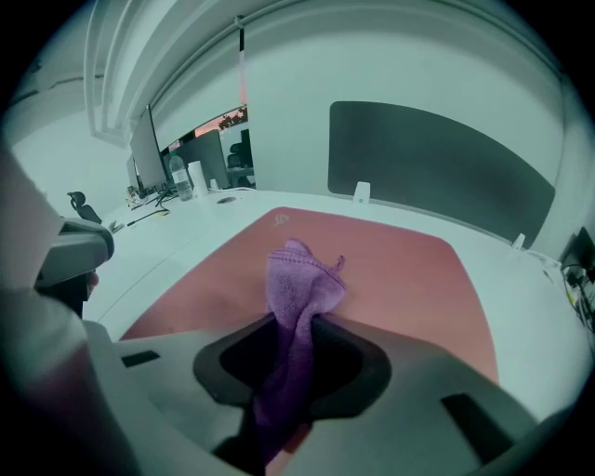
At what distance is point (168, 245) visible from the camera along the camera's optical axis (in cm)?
23.2

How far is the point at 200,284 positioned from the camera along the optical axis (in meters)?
0.16

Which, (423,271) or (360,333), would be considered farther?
(423,271)

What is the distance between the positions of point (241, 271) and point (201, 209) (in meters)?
0.34

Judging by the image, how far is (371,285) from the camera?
0.481ft

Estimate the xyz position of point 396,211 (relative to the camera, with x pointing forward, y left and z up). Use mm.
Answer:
(310, -253, 80)

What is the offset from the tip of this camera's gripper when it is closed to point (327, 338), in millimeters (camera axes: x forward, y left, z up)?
(-31, -26, -6)

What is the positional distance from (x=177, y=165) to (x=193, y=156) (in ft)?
0.34

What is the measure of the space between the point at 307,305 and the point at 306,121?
69.4cm

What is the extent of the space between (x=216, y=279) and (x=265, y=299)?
0.07 meters

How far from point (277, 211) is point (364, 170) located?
238 mm

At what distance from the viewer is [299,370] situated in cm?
8.5

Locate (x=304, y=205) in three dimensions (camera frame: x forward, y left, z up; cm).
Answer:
(34.5, -1.8, 9.2)

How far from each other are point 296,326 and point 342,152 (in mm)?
372

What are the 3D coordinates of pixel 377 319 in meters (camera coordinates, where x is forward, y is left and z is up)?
(0.114, -0.077, -0.074)

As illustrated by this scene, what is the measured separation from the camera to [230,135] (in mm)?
770

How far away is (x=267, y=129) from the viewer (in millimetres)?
575

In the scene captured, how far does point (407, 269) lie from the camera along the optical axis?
0.16 metres

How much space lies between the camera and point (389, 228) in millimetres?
245

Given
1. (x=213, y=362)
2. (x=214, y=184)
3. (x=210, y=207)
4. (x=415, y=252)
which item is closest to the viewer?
(x=213, y=362)

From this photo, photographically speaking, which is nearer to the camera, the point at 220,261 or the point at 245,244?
the point at 220,261

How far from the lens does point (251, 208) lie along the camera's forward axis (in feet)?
1.15

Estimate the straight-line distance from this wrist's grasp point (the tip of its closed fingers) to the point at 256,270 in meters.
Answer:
0.08

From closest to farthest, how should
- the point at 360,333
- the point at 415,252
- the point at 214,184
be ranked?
the point at 360,333 → the point at 415,252 → the point at 214,184

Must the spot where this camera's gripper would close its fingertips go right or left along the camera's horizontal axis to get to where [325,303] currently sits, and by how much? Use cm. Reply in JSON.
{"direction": "right", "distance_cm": 2.9}

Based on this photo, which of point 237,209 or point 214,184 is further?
point 214,184

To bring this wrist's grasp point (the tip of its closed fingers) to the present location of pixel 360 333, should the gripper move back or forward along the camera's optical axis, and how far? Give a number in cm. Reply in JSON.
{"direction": "back", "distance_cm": 3.9}
